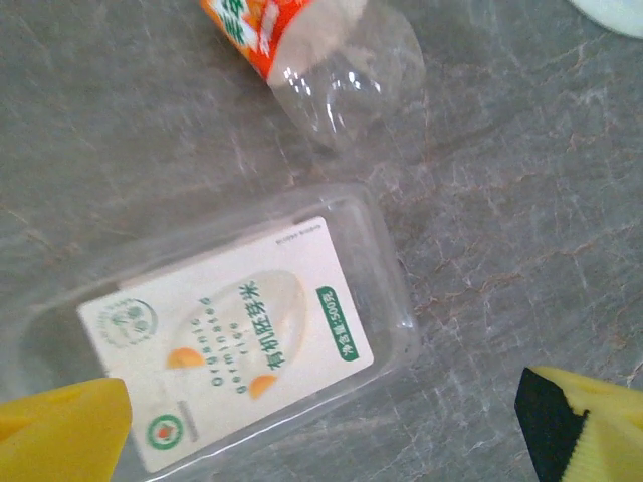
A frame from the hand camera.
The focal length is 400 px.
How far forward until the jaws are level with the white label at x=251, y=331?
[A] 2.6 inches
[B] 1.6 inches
[B]
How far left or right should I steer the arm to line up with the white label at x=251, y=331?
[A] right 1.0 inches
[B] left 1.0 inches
[B]
